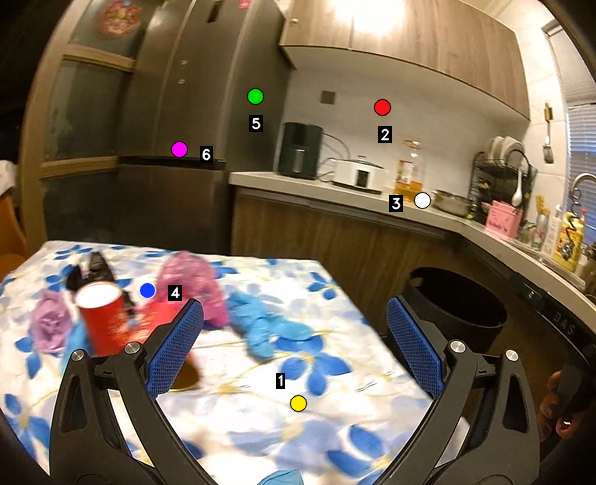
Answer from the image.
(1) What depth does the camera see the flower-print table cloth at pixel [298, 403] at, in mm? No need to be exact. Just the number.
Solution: 187
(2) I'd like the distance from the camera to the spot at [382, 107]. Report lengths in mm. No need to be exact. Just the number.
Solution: 1187
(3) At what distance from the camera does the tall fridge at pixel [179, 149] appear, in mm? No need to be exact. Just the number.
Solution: 803
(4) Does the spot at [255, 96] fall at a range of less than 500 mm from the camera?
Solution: No.
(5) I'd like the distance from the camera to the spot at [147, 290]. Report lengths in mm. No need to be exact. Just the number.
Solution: 304
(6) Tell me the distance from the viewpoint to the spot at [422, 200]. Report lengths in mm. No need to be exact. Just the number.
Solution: 1242
